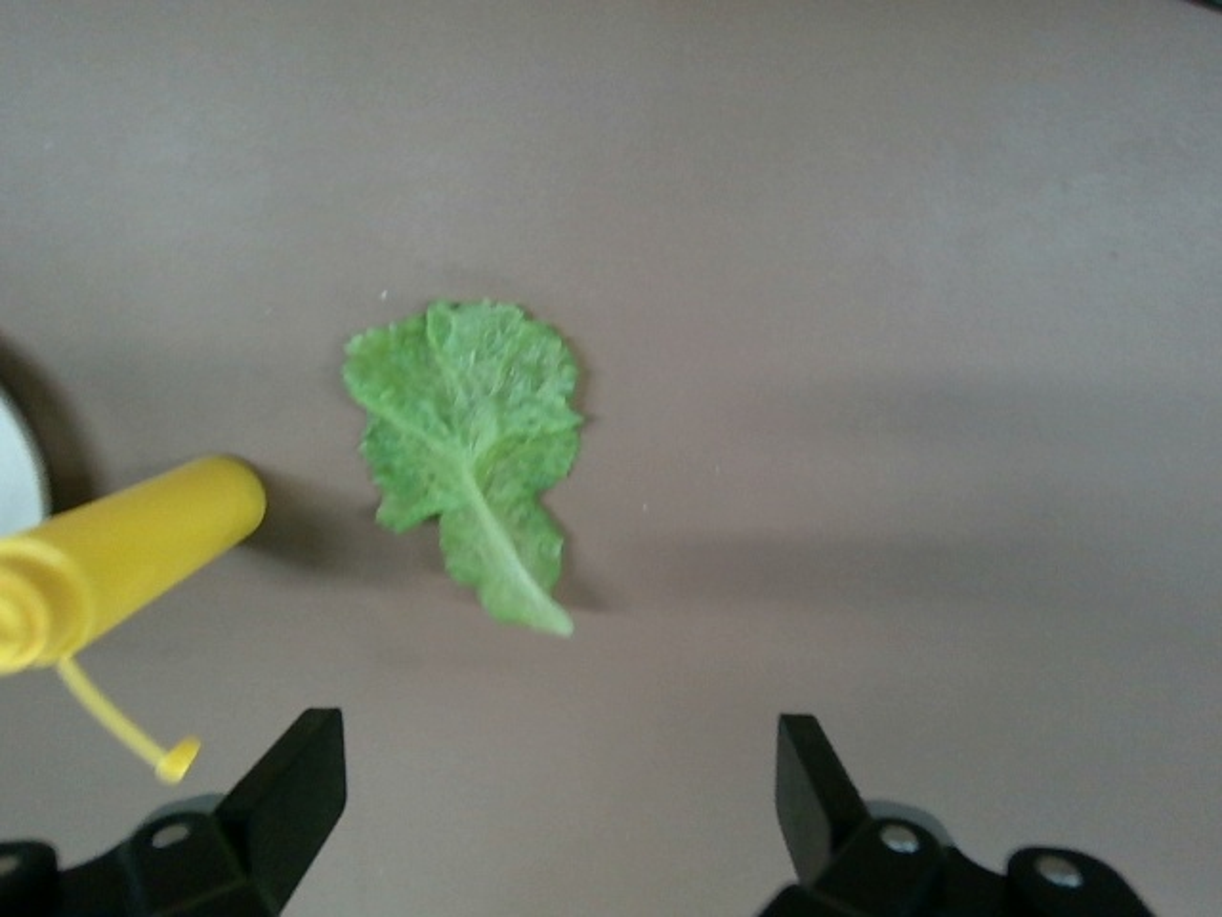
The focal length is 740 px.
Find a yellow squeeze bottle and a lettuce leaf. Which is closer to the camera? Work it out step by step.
Yellow squeeze bottle: at (86, 568), depth ≈ 26.2 cm
Lettuce leaf: at (464, 386), depth ≈ 35.8 cm
Comparison: 26.2 < 35.8
Answer: yellow squeeze bottle
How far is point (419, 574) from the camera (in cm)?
40.1
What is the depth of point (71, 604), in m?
0.25
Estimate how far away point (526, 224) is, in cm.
35.5
